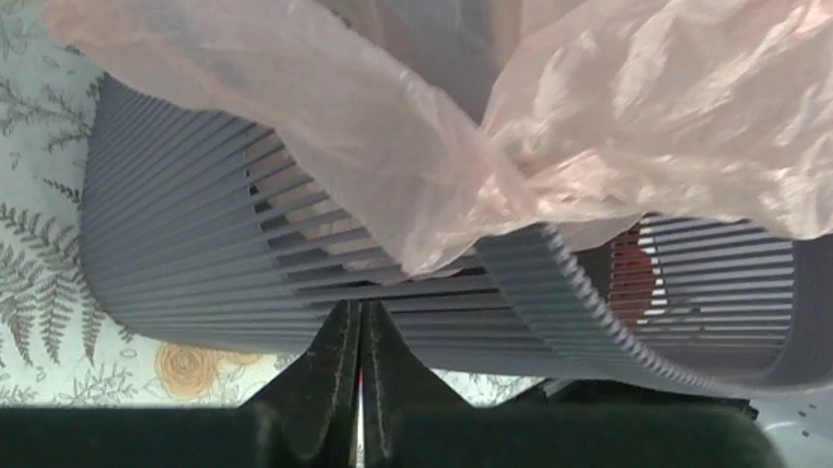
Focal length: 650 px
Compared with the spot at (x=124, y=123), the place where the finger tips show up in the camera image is lower.
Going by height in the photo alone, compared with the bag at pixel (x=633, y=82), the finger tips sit lower.
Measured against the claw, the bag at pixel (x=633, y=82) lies right.
